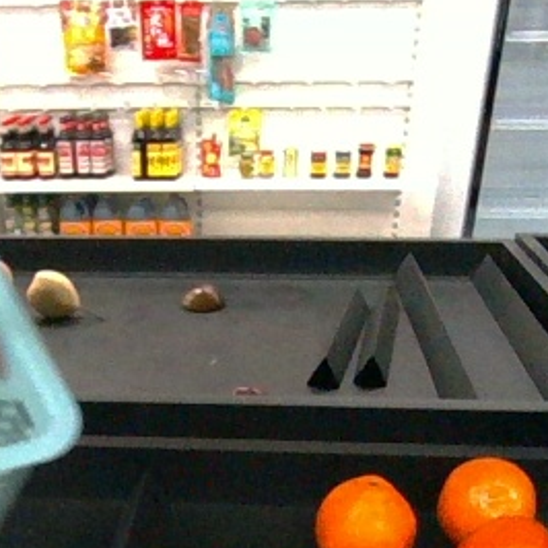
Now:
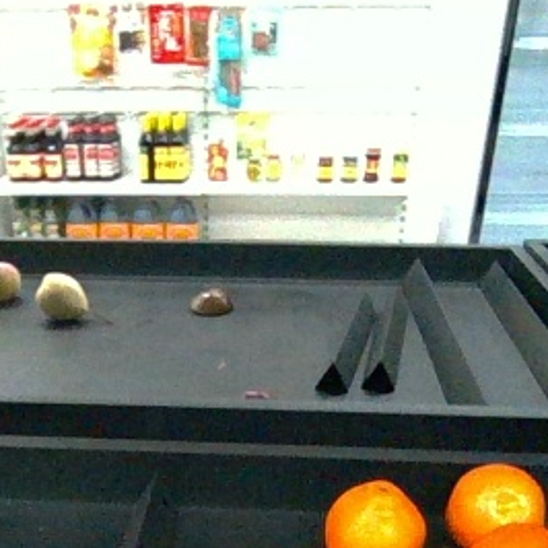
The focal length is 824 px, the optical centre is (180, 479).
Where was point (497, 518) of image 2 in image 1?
[488, 511]
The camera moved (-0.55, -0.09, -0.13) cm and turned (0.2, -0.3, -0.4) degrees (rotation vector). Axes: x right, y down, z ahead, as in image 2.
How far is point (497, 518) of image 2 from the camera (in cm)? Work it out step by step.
In image 1: (488, 511)
Lens distortion: small
Without the rotation = (488, 511) rotated by (-0.2, 0.3, 0.4) degrees = (493, 516)
Parallax in x = 493 - 497 = -4 px, too small to triangulate
Depth ≈ 76.6 cm
